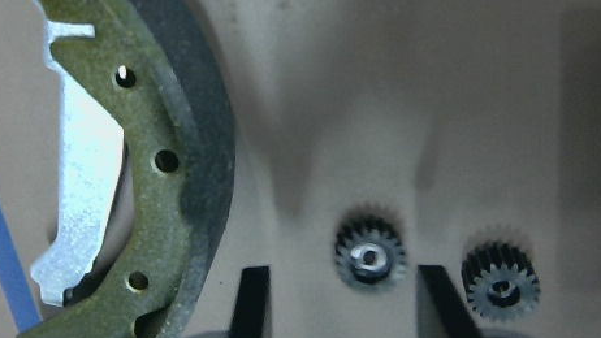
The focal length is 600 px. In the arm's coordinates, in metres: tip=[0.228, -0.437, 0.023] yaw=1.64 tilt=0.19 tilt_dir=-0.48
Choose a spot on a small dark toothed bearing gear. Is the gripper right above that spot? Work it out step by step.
Small dark toothed bearing gear: at (368, 252)
Going straight down, the gripper lands at: (345, 244)
Offset right in the image ≈ 0.007 m
Offset up in the image ≈ -0.003 m
Image right, in the arm's axes = (cos(yaw), sin(yaw)) = (cos(1.64), sin(1.64)) = (-0.069, 0.998)
Image up, in the arm's axes = (-sin(yaw), cos(yaw)) = (-0.998, -0.069)
Move = offset right × image right + offset up × image up = 0.007 × (-0.069, 0.998) + (-0.003) × (-0.998, -0.069) = (0.003, 0.007) m
New position = tip + move = (0.228, -0.437) + (0.003, 0.007) = (0.231, -0.430) m
Distance to move = √(0.003² + 0.007²) = 0.008 m
Lined up (within 0.02 m)? 0.008 < 0.02, so yes
